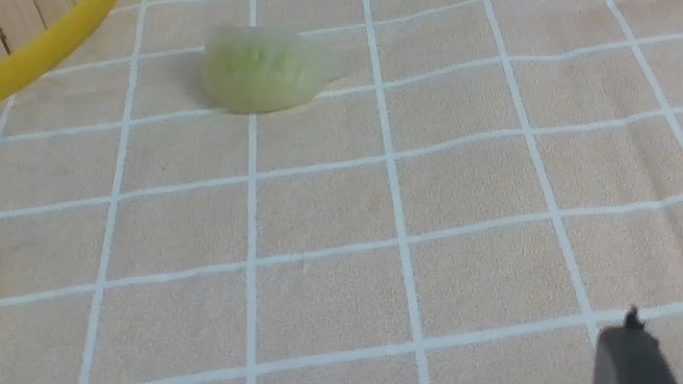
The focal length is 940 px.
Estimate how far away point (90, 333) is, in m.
0.286
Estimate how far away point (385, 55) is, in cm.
36.6
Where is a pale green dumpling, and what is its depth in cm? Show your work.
Pixel: (269, 69)
Edge pixels: (201, 68), (343, 73)
Size in the image = sqrt((343 - 201)^2 + (73 - 68)^2) = 142 px
True size: about 5.3 cm
Depth = focal length * true size / size in the image = 940 * 5.3 / 142 = 35.1 cm
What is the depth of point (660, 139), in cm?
31.3
